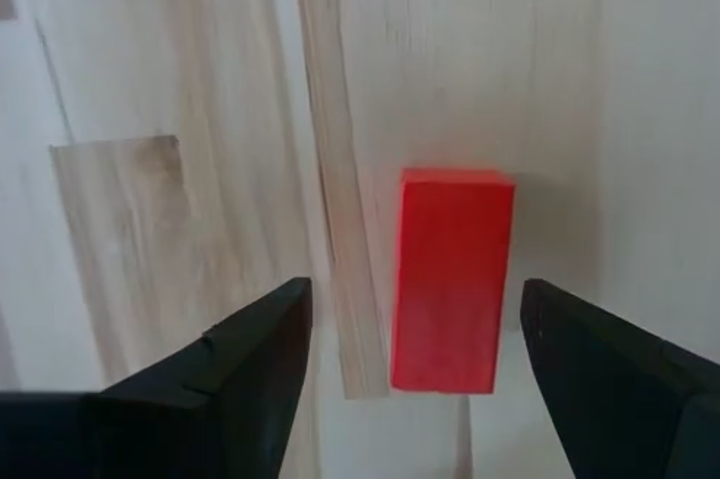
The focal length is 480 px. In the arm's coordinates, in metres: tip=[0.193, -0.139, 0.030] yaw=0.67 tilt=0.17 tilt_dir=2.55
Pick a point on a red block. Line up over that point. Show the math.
Red block: at (456, 211)
Going straight down, the gripper lands at: (424, 280)
Gap right in the image ≈ 0.008 m
Gap up in the image ≈ 0.019 m
Image right, in the arm's axes = (cos(yaw), sin(yaw)) = (cos(0.67), sin(0.67)) = (0.784, 0.621)
Image up, in the arm's axes = (-sin(yaw), cos(yaw)) = (-0.621, 0.784)
Move = gap right × image right + gap up × image up = 0.008 × (0.784, 0.621) + 0.019 × (-0.621, 0.784) = (-0.006, 0.020) m
Goal = tip + move = (0.193, -0.139) + (-0.006, 0.020) = (0.187, -0.119) m
Length of the move = √((-0.006)² + 0.020²) = 0.021 m
Lined up before moving (within 0.02 m)? 0.021 ≥ 0.02, so no
